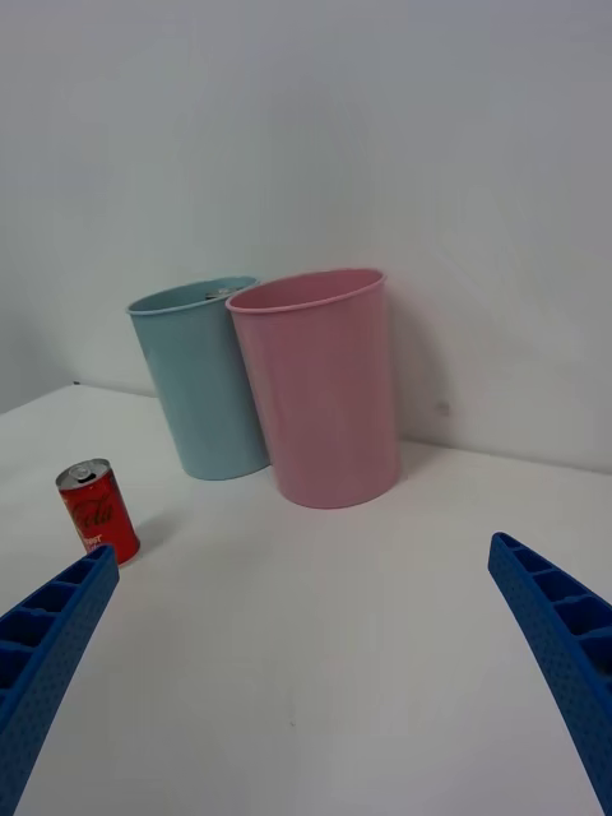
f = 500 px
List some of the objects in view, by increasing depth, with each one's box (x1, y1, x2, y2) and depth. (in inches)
1. pink trash bin: [227, 269, 399, 507]; 18.0 in
2. red soda can: [56, 458, 139, 564]; 18.6 in
3. light blue trash bin: [127, 277, 269, 479]; 21.6 in

